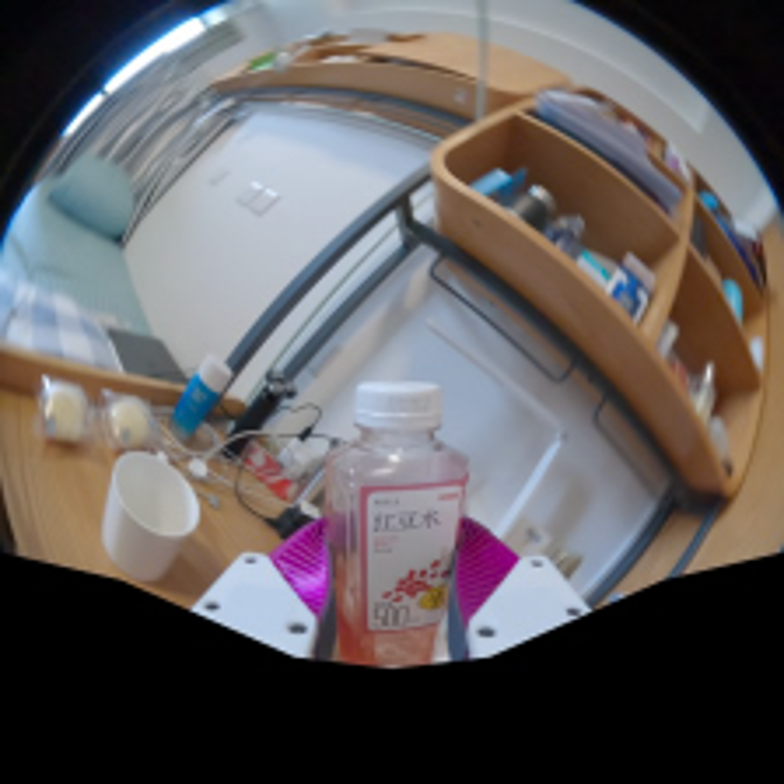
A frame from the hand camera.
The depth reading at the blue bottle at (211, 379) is 33.0 cm.
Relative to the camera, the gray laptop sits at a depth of 48.2 cm.
